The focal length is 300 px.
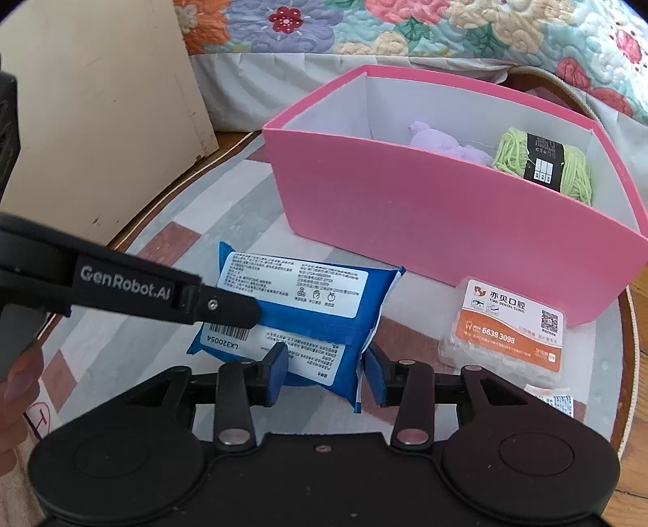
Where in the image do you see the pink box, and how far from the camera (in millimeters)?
[445, 226], 181 millimeters

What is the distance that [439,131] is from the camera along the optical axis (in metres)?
0.296

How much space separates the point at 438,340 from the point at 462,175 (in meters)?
0.115

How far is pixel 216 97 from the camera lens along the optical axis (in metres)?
0.408

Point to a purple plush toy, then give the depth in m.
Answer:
[445,146], 0.280 m

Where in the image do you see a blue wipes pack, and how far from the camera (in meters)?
[324,320], 0.151 meters

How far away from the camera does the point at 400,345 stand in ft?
0.669

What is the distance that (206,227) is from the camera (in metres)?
0.308

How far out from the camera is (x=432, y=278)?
227 mm

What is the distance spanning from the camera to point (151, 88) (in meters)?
0.285

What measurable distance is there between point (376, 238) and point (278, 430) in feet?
0.507

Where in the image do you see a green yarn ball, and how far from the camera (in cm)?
[514, 154], 22.7 cm

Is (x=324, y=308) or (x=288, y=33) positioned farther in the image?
(x=288, y=33)

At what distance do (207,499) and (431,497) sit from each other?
0.039 metres

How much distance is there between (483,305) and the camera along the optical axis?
0.178 m

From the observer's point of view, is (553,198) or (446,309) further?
(446,309)

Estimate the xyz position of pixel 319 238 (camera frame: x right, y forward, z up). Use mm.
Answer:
(-3, 264, 37)

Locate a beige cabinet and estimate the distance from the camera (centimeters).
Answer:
[101,121], 24.8 centimeters

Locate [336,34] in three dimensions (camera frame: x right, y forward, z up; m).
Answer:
(0.019, 0.323, 0.348)

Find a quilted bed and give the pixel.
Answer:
(405,24)

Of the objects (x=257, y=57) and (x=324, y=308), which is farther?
(x=257, y=57)

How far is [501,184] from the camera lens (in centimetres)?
13.7

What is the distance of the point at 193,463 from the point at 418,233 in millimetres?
190
